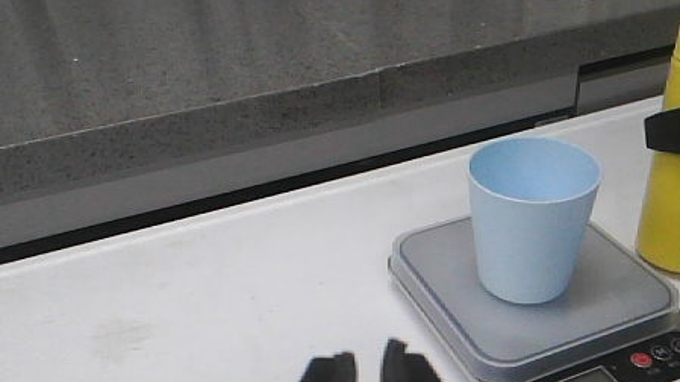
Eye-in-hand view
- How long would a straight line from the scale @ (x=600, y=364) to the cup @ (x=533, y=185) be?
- about 0.114 m
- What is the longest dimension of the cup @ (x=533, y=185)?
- about 0.102 m
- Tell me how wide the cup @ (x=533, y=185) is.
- about 0.065 m
